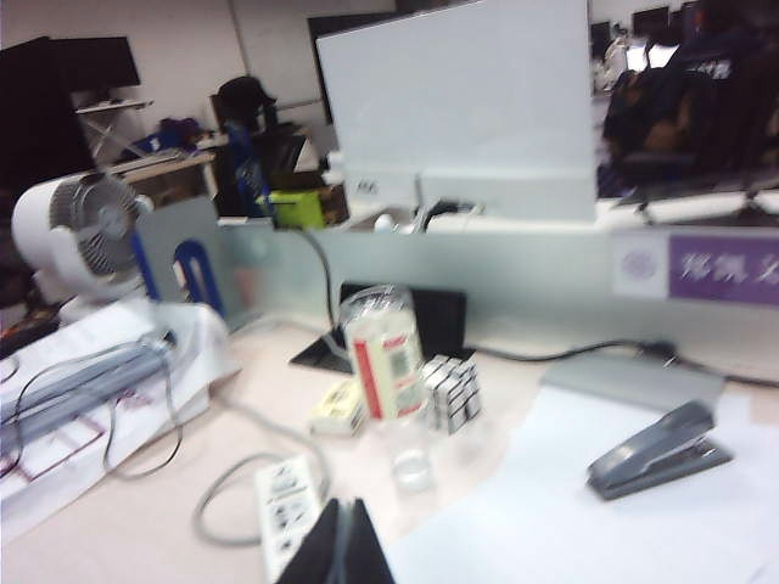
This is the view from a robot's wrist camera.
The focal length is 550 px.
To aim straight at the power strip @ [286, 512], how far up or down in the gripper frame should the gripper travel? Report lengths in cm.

34.1 cm down.

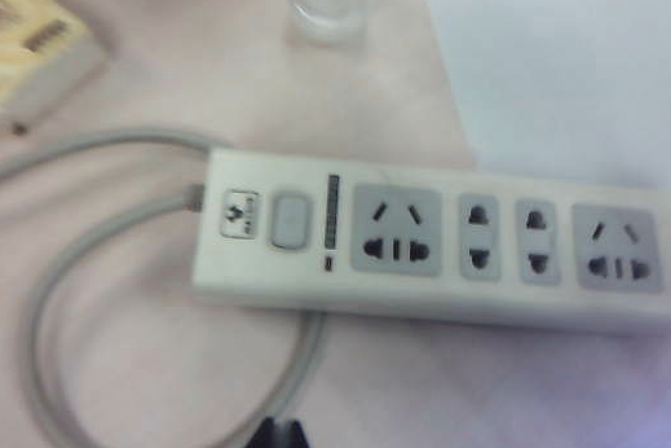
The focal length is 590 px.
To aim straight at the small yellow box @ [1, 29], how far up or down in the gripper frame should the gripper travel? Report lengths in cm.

2.1 cm up.

